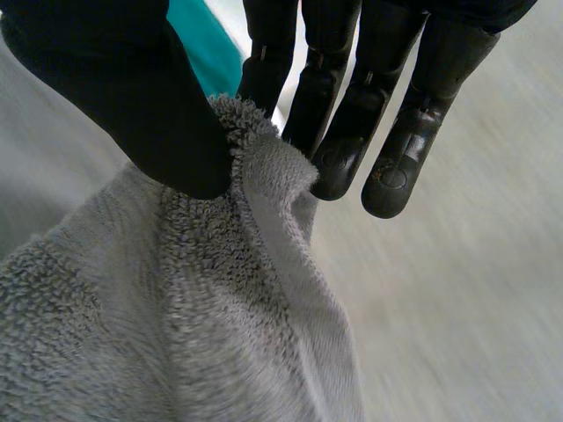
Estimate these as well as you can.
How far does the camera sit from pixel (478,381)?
50.8 cm

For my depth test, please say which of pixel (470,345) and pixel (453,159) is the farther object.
Pixel (453,159)

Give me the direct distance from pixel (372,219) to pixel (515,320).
28.7 cm

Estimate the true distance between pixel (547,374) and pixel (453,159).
37.8 cm

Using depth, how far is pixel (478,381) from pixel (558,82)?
54.7 cm

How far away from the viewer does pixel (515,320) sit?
51.6 cm

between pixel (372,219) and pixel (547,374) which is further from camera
Pixel (372,219)

